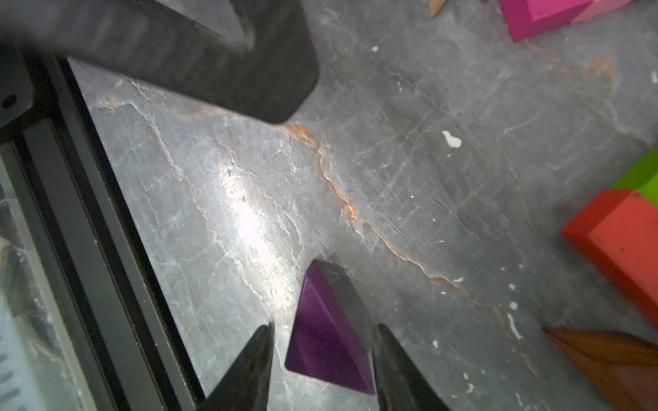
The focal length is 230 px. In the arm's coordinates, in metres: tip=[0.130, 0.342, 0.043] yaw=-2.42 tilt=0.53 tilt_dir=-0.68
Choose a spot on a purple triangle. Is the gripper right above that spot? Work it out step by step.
Purple triangle: at (326, 349)
Going straight down, the gripper lands at: (324, 329)
Offset right in the picture: about 0.000 m
Offset up in the picture: about -0.008 m
Picture right, in the arm's axes = (cos(yaw), sin(yaw)) = (cos(-2.42), sin(-2.42)) = (-0.751, -0.661)
Picture up, in the arm's axes = (-sin(yaw), cos(yaw)) = (0.661, -0.751)
Move = offset right * picture right + offset up * picture up = 0.000 * (-0.751, -0.661) + (-0.008) * (0.661, -0.751) = (-0.005, 0.006) m
Goal = tip + move = (0.130, 0.342) + (-0.005, 0.006) = (0.125, 0.348) m
Distance to move = sqrt((-0.005)^2 + 0.006^2) = 0.008 m
Lined up (within 0.02 m)? 0.008 < 0.02, so yes
